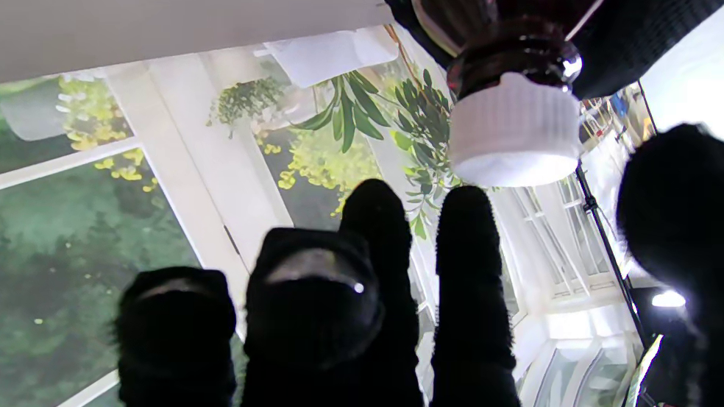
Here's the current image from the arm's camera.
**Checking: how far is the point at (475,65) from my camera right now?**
Looks like 9.5 centimeters.

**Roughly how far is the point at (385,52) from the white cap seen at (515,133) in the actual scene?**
Roughly 72.0 centimeters.

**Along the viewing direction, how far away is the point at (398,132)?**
That's 73.6 centimeters.

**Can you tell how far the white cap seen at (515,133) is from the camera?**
The white cap seen at (515,133) sits about 8.7 centimeters away.

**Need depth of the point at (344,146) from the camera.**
63.8 centimeters or so.

